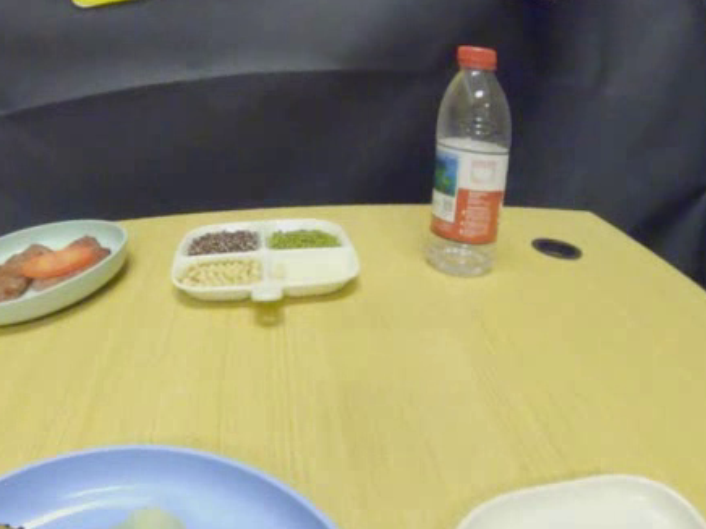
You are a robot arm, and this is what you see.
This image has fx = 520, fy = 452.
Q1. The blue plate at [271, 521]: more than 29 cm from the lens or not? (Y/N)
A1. N

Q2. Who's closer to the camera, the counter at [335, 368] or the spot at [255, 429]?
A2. That would be the spot at [255, 429].

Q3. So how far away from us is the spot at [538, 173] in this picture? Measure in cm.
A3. 82.6 cm or so.

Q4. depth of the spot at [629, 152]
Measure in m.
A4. Around 0.811 m.

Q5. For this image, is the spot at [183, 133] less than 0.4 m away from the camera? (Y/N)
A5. N

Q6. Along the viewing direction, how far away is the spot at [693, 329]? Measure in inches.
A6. 16.7 in, roughly.

